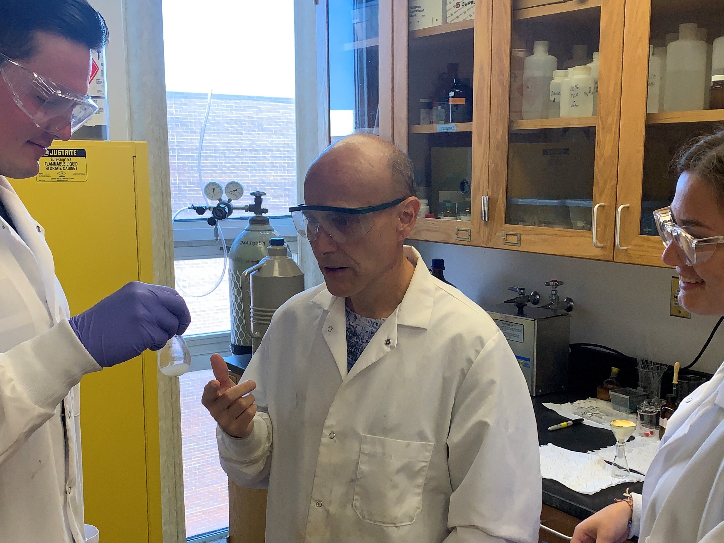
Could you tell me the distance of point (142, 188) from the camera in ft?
7.15

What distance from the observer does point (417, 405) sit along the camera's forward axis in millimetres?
1328

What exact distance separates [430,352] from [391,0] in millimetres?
1613

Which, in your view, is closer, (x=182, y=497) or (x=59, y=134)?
(x=59, y=134)

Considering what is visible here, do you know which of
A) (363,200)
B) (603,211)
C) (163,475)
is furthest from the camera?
(163,475)

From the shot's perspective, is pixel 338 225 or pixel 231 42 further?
pixel 231 42

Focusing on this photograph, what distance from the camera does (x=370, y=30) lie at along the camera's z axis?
261 centimetres

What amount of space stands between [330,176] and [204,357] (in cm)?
196

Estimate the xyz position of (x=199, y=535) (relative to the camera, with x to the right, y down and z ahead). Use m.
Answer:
(-0.77, 1.26, 3.18)

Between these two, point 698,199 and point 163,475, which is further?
point 163,475

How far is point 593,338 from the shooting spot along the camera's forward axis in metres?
2.40

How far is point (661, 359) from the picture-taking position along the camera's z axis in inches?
87.0

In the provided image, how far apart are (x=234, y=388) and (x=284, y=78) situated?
86.9 inches

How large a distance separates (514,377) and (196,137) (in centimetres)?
213

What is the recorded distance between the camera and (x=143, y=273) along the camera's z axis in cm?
220

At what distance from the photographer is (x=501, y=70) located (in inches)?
85.0

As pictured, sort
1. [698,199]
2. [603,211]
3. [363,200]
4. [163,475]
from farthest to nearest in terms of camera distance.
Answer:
[163,475], [603,211], [363,200], [698,199]

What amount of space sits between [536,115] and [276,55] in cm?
152

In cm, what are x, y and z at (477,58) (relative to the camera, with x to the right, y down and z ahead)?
(38, -70, 222)

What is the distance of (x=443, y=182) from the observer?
2.42 metres

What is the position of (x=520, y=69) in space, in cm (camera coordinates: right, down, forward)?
(50, -64, 215)

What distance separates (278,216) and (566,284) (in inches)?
56.2

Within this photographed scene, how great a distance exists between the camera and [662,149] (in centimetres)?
180
